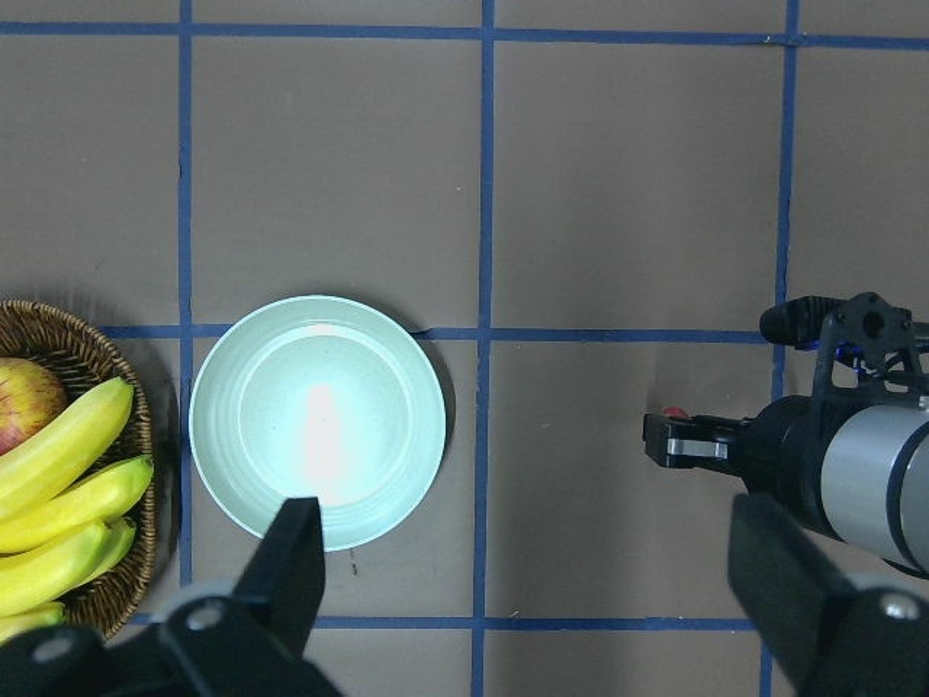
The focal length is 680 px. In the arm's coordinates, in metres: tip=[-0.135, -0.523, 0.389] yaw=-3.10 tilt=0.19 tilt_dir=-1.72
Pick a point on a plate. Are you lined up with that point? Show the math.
Plate: pixel (317, 402)
Where the gripper would land: (485, 386)
Gap right in the picture ≈ -0.133 m
Gap up in the picture ≈ -0.010 m
Picture right, in the arm's axes = (cos(yaw), sin(yaw)) = (cos(-3.10), sin(-3.10)) = (-0.999, -0.042)
Picture up, in the arm's axes = (-sin(yaw), cos(yaw)) = (0.042, -0.999)
Move = gap right × picture right + gap up × picture up = -0.133 × (-0.999, -0.042) + (-0.010) × (0.042, -0.999) = (0.132, 0.016) m
Target = tip + move = (-0.135, -0.523) + (0.132, 0.016) = (-0.003, -0.507) m
Length of the move = √(0.132² + 0.016²) = 0.133 m
Lined up (within 0.02 m)? 0.133 ≥ 0.02, so no
